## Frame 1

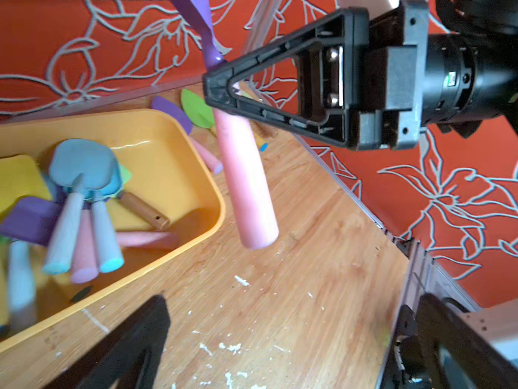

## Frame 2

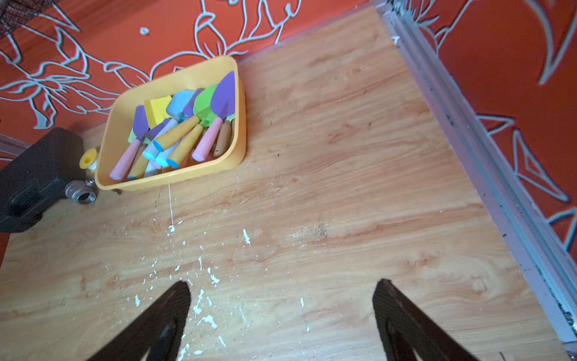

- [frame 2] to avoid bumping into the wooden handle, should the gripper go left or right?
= right
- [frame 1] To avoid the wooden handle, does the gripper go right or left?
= right
